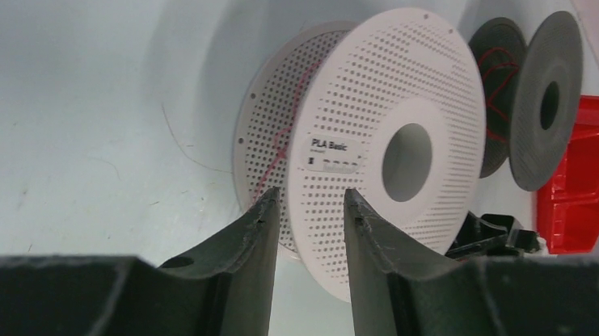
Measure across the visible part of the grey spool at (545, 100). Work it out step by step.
True size ≈ 19.4 cm
Edge pixels: (527, 189), (565, 11)
Size in the image = √((565 - 527)² + (189 - 11)²) = 182 px
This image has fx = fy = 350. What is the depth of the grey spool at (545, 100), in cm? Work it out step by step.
Distance from the camera = focal length × true size / size in the image = 350 × 19.4 / 182 = 37.3 cm
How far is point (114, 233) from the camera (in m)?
0.190
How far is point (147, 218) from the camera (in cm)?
20.0
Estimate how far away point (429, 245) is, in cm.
27.0
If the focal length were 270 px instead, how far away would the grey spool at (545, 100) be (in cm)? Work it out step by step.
Distance from the camera = focal length × true size / size in the image = 270 × 19.4 / 182 = 28.8 cm
